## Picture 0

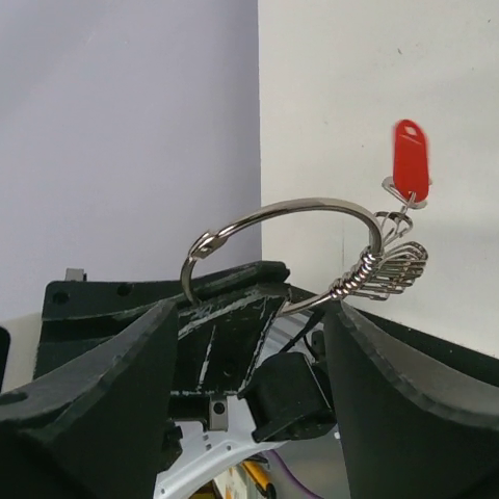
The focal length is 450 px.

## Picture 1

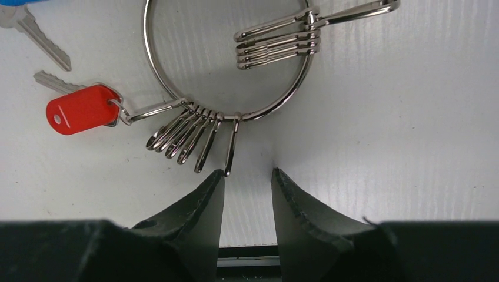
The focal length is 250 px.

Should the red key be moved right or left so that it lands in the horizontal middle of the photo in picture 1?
Right.
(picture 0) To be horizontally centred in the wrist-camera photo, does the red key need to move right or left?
Left.
